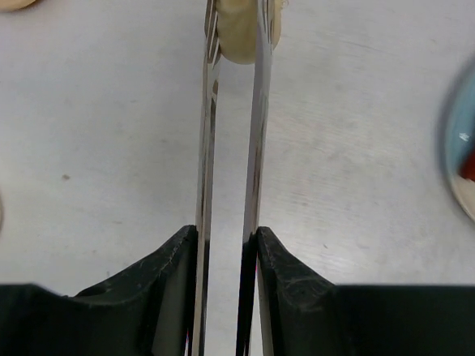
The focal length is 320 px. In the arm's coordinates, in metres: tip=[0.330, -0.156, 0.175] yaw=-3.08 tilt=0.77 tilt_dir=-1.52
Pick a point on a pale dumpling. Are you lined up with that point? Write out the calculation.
Pale dumpling: pixel (237, 14)
Going straight down, the gripper lands at: (232, 195)
Offset right in the picture ≈ 0.005 m
Offset up in the picture ≈ 0.101 m
Picture right, in the arm's axes = (cos(yaw), sin(yaw)) = (cos(-3.08), sin(-3.08)) = (-0.998, -0.062)
Picture up, in the arm's axes = (-sin(yaw), cos(yaw)) = (0.062, -0.998)
Move = offset right × picture right + offset up × picture up = 0.005 × (-0.998, -0.062) + 0.101 × (0.062, -0.998) = (0.001, -0.101) m
New position = tip + move = (0.330, -0.156) + (0.001, -0.101) = (0.331, -0.257) m
Length of the move = √(0.001² + (-0.101)²) = 0.101 m
Lined up (within 0.02 m)? 0.101 ≥ 0.02, so no
